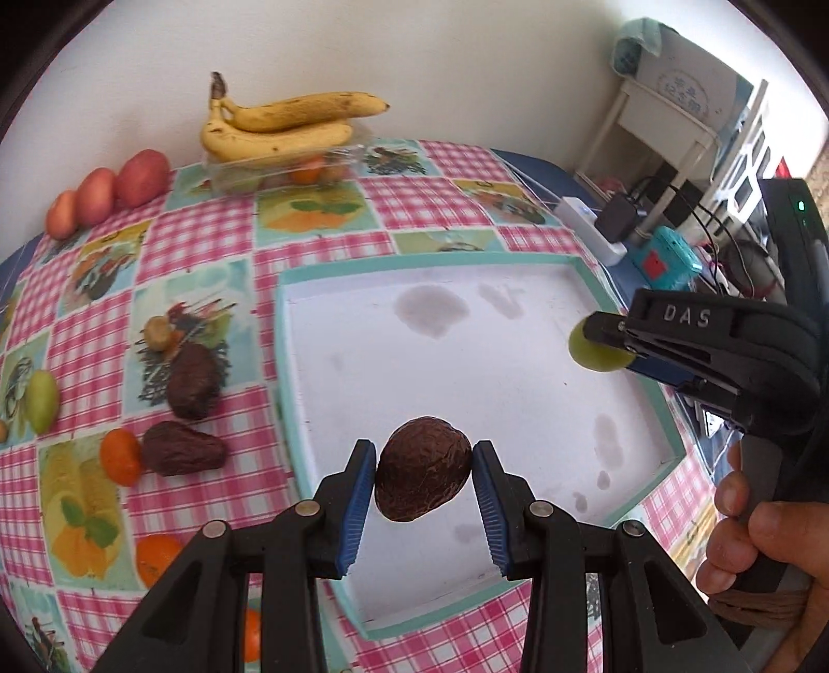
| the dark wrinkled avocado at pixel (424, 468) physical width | 3.2 centimeters. |
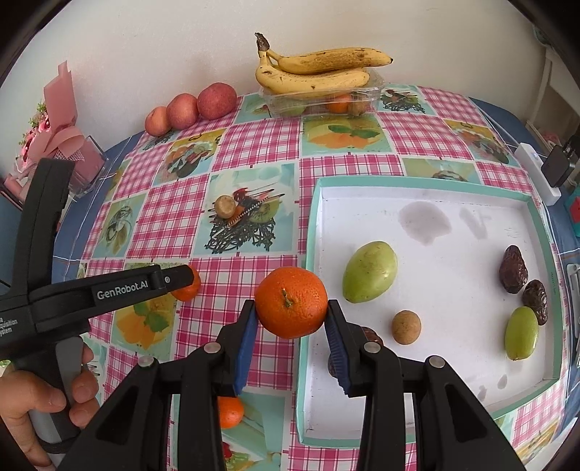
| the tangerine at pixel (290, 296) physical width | 3.7 centimeters. |
